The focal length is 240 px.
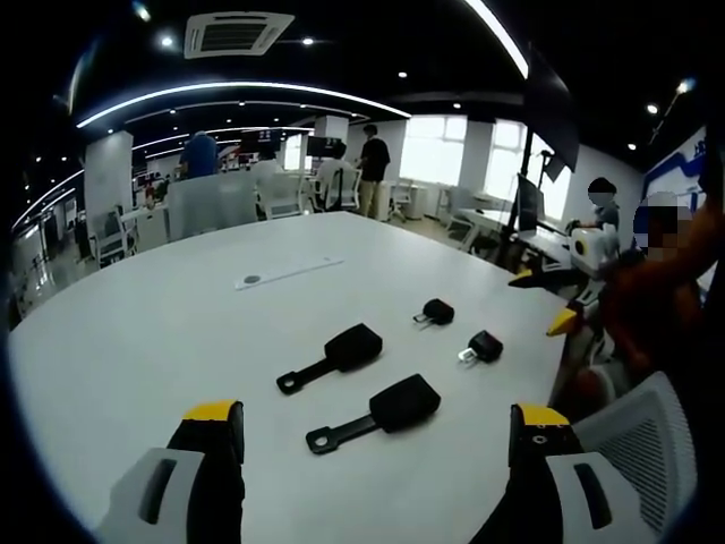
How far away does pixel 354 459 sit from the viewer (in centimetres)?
20.6

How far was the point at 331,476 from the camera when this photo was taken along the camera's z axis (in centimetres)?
18.5

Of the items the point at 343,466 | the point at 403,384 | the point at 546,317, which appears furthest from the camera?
the point at 546,317

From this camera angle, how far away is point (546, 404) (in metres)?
0.265

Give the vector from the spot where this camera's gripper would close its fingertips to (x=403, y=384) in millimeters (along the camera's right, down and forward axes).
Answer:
(33, 55, 155)

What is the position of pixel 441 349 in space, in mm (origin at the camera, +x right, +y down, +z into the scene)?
(111, 98, 373)

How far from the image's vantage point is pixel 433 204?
4.802 meters

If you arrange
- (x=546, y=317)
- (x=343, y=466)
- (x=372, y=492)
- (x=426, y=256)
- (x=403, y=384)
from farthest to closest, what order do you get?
1. (x=426, y=256)
2. (x=546, y=317)
3. (x=403, y=384)
4. (x=343, y=466)
5. (x=372, y=492)

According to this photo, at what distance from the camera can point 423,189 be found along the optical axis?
15.327ft

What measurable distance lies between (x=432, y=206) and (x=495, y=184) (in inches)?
58.73

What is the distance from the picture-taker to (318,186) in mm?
2960

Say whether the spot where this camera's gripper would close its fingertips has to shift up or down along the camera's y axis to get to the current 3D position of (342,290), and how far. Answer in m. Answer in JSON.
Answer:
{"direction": "up", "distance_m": 0.056}

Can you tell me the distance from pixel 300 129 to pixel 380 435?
7.222 m

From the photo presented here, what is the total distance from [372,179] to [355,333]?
365.5 centimetres

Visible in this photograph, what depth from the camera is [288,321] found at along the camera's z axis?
400 mm

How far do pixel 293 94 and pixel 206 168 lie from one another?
373.9cm

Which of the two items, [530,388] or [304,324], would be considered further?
[304,324]

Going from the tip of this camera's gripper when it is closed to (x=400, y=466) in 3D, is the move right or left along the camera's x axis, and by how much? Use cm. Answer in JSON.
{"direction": "right", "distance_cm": 2.5}

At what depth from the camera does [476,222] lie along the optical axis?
203.6cm

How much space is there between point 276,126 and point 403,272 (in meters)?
7.011

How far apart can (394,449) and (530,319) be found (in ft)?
1.448

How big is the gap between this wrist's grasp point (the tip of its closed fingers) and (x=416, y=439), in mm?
168

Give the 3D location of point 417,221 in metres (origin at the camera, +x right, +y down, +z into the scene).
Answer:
(0.894, -1.367, 4.652)

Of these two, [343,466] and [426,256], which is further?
[426,256]

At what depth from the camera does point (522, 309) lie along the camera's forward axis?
506mm

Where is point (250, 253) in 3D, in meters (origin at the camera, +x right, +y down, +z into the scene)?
(-0.370, -0.109, 0.655)

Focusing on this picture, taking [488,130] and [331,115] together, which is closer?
[488,130]
